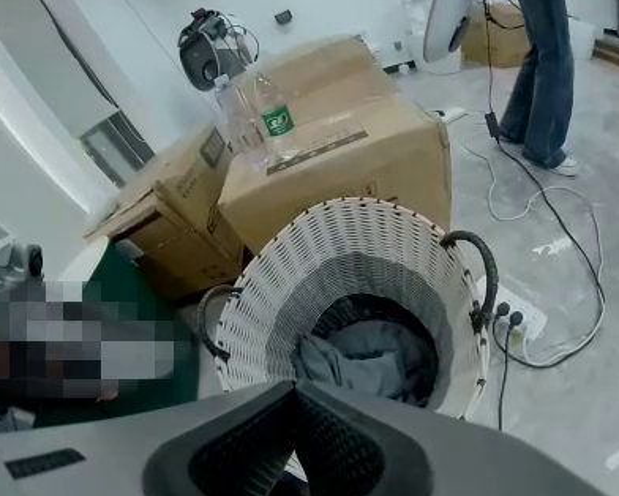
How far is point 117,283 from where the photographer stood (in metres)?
0.548

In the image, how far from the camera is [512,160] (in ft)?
2.929

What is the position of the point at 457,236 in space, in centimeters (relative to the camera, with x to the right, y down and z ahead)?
(17.8, -1.6, 26.3)

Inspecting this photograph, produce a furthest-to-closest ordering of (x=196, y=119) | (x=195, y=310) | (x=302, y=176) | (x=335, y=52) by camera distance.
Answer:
(x=196, y=119) → (x=195, y=310) → (x=335, y=52) → (x=302, y=176)

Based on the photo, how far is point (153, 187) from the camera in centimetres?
62.7

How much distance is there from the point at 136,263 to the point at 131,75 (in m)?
1.601

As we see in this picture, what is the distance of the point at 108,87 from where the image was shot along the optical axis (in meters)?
1.281

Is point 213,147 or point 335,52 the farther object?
point 213,147

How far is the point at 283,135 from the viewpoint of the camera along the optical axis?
0.524 m

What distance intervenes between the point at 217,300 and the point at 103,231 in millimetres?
529

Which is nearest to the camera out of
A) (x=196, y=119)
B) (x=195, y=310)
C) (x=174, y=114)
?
(x=195, y=310)

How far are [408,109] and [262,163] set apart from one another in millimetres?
382

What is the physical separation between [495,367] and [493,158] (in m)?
0.957

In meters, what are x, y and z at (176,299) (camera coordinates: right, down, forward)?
(-0.609, 0.229, 0.979)

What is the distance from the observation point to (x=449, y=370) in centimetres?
31.0

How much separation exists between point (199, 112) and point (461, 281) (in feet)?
8.588

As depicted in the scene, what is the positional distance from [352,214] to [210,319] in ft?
2.478

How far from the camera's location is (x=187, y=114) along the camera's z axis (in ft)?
6.198

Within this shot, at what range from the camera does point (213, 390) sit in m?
0.677

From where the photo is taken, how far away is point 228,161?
3.680 feet

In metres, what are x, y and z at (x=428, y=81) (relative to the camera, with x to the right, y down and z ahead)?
(1.153, -1.622, 1.948)

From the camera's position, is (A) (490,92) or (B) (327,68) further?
(A) (490,92)
